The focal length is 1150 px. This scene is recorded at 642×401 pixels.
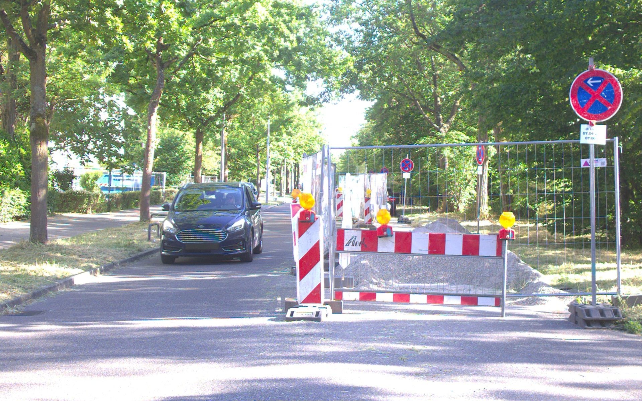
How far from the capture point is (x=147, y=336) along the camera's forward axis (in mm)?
12072

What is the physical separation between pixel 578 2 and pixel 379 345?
11.1 m

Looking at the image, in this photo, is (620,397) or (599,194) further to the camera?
(599,194)

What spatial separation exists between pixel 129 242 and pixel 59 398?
62.2ft

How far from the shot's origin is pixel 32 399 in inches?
331

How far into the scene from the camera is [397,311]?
14.0 meters

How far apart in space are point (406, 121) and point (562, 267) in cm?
4625

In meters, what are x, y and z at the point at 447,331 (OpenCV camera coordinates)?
(1.37, 1.43, 12.22)

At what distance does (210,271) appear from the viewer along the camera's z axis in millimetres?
21180

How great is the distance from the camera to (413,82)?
5375 cm

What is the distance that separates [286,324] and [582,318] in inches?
134

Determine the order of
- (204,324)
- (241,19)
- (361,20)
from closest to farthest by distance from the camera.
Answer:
(204,324), (241,19), (361,20)

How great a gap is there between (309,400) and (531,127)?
69.7ft

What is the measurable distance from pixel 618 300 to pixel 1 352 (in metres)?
7.55

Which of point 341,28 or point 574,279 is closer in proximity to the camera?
point 574,279

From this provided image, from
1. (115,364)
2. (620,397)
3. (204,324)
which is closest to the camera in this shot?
(620,397)

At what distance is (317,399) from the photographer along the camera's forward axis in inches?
320

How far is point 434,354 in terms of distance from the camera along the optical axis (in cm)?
1047

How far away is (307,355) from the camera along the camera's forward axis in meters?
10.4

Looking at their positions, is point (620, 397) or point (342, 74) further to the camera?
point (342, 74)

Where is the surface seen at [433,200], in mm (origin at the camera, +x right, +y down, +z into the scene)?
(6272, 229, 62506)

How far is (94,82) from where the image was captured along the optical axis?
1607 inches

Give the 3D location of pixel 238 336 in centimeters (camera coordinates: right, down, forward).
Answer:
(-82, 142, 1168)
